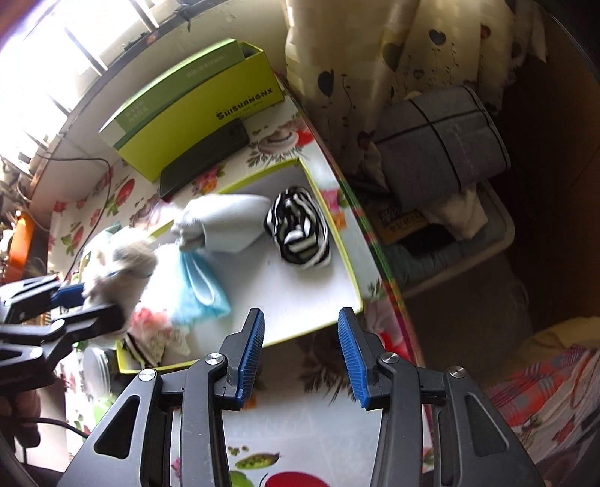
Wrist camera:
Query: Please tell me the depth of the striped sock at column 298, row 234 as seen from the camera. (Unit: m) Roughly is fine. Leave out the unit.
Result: 0.19
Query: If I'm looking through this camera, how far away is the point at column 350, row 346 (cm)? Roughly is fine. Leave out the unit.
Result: 9
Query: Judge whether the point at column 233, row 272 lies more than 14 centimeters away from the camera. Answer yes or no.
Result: yes
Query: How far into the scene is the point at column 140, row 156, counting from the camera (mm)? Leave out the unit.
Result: 286
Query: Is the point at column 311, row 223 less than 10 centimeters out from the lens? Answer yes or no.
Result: no
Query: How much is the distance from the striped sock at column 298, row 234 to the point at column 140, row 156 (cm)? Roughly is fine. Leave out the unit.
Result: 31
